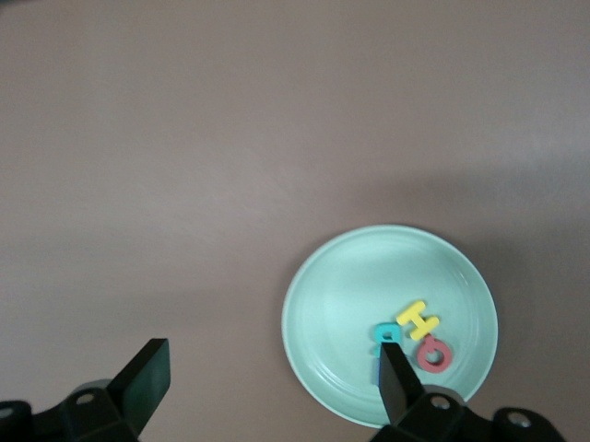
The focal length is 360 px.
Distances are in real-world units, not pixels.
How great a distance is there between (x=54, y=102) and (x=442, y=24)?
41.2 cm

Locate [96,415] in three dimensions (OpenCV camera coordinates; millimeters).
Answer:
(-55, 52, 96)

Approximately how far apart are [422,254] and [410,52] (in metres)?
0.195

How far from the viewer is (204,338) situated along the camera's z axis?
1.284 ft

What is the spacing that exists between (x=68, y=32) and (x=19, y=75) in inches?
2.94

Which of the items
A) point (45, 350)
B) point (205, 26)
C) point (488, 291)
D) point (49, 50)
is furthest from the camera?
point (45, 350)

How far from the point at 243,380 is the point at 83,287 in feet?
0.693

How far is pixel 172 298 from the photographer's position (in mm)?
392

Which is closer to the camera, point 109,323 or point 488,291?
point 488,291

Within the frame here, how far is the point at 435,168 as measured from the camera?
0.346 m

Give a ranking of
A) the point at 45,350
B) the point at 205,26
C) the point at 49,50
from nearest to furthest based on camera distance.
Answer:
the point at 205,26
the point at 49,50
the point at 45,350

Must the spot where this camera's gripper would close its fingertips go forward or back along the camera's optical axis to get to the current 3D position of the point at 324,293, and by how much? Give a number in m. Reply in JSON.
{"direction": "forward", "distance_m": 0.199}

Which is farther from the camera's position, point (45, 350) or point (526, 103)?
point (45, 350)

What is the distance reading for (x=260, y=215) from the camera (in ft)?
1.220

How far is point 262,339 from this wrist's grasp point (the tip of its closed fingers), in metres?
0.229

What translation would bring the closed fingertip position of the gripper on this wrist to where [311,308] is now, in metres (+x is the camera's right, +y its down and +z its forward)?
(0.024, 0.023, 0.200)

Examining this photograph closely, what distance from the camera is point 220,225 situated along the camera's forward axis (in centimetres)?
37.8

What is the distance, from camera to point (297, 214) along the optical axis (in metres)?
0.367

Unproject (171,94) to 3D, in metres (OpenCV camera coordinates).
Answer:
(-0.132, -0.137, 0.373)

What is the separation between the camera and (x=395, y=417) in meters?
0.120

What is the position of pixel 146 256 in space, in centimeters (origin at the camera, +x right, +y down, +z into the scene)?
(-16.7, 3.5, 39.2)

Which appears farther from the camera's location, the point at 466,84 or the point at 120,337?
the point at 120,337

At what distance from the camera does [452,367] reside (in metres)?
0.351

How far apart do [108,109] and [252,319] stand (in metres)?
0.276

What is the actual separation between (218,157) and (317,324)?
201 mm

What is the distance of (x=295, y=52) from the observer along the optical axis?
354mm

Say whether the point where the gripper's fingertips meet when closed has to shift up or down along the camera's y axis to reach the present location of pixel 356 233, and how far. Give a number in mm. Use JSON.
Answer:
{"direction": "up", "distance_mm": 54}
